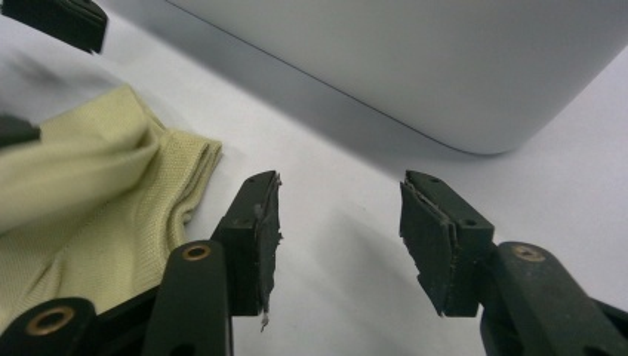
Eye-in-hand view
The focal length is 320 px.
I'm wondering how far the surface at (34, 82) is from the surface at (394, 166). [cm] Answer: 21.2 centimeters
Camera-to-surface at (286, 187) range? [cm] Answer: 14.3 centimeters
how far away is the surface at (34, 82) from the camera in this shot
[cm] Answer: 18.9 centimeters
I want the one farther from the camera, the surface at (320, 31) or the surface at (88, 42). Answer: The surface at (88, 42)
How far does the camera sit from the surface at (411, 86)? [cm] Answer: 13.1 centimeters
